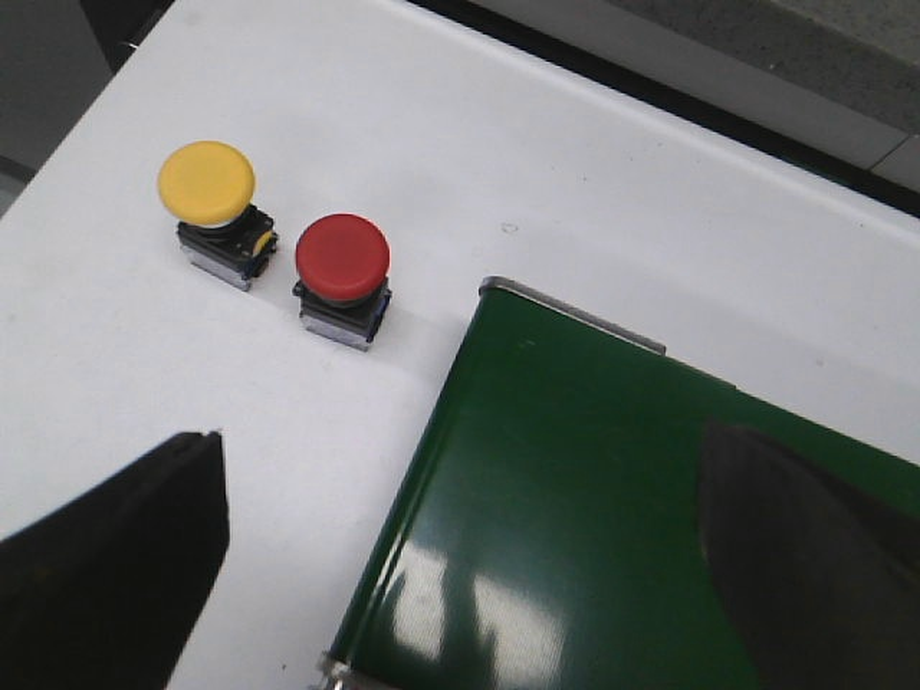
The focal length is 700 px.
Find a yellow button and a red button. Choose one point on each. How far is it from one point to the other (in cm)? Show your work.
Yellow button: at (206, 183), depth ~ 28.9 cm
Red button: at (342, 250), depth ~ 28.7 cm
Gap across the image ~ 6.2 cm
Depth gap = 28.9 - 28.7 = 0.2 cm
Distance = sqrt(gap across the image**2 + depth gap**2) = sqrt(6.2**2 + 0.2**2) = 6.2 cm
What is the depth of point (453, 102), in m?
0.412
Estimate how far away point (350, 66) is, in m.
0.412
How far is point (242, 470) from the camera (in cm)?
32.2
